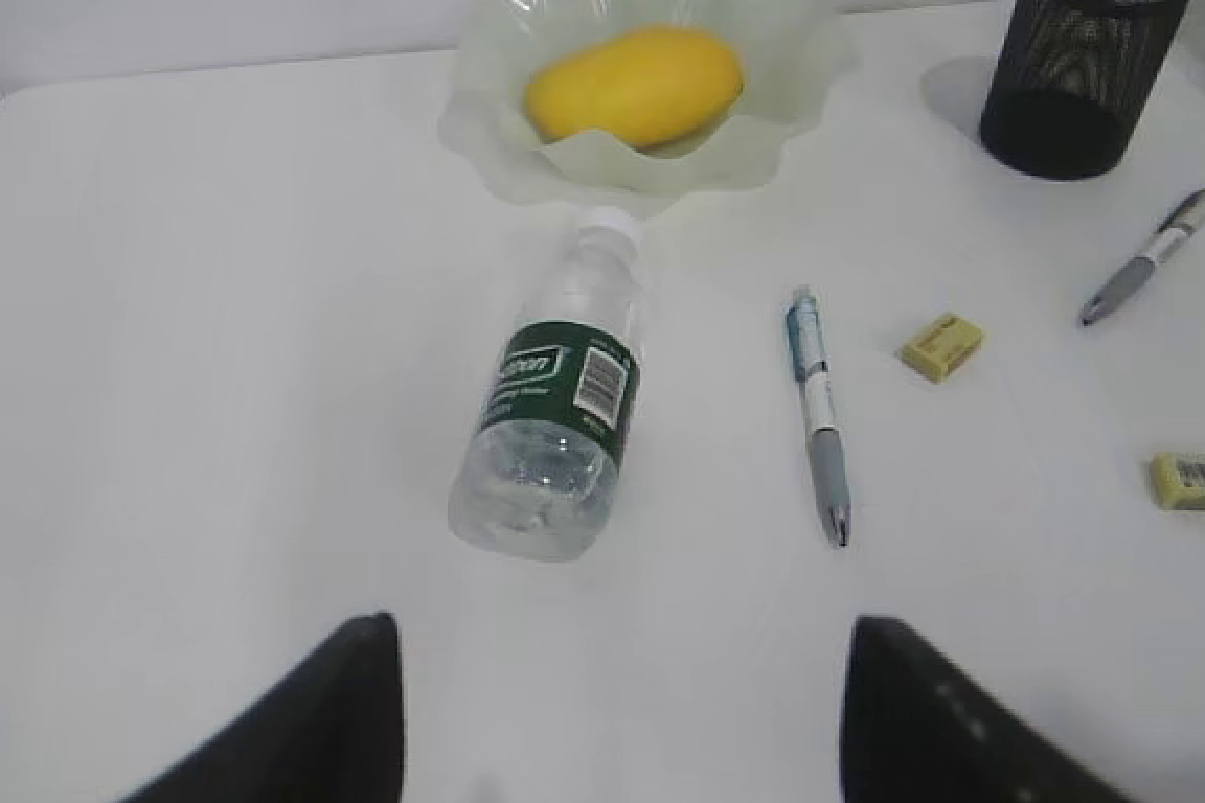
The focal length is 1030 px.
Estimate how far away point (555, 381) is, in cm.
38.9
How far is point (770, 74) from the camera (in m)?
0.589
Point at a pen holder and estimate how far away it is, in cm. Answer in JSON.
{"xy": [1095, 17], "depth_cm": 48.8}
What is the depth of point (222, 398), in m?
0.461
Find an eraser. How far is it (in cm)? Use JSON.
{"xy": [952, 337], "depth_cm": 46.2}
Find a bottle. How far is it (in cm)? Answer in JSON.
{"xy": [534, 492], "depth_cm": 38.7}
